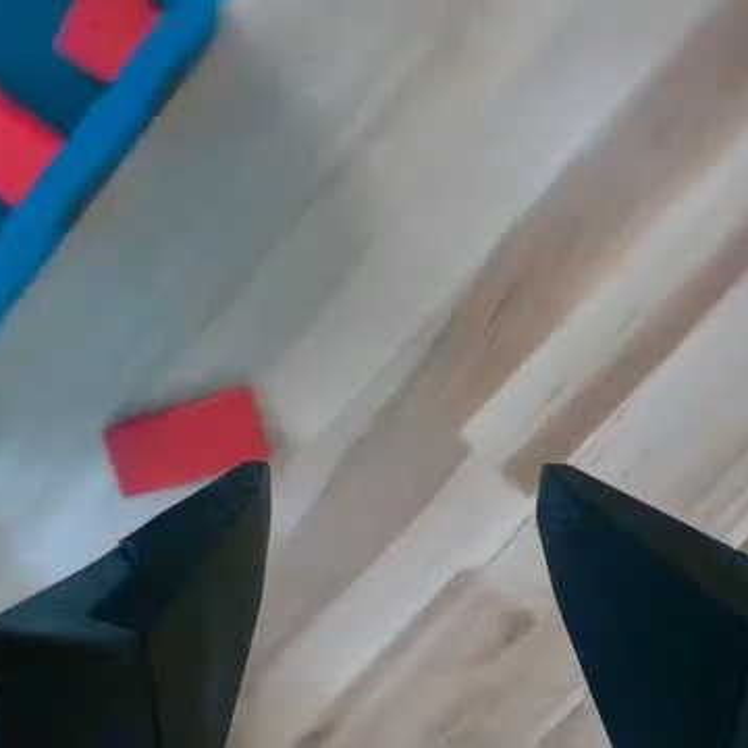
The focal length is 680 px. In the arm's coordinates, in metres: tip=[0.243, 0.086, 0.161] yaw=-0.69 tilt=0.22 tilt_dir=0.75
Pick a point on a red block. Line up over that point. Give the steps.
Red block: at (185, 441)
Where the gripper would land: (370, 373)
Error right in the image ≈ -0.075 m
Error up in the image ≈ -0.026 m
Image right, in the arm's axes = (cos(yaw), sin(yaw)) = (cos(-0.69), sin(-0.69)) = (0.771, -0.637)
Image up, in the arm's axes = (-sin(yaw), cos(yaw)) = (0.637, 0.771)
Move = error right × image right + error up × image up = -0.075 × (0.771, -0.637) + (-0.026) × (0.637, 0.771) = (-0.074, 0.028) m
New position = tip + move = (0.243, 0.086) + (-0.074, 0.028) = (0.169, 0.114) m
Length of the move = √((-0.074)² + 0.028²) = 0.079 m
Lined up before the move (within 0.02 m)? 0.079 ≥ 0.02, so no
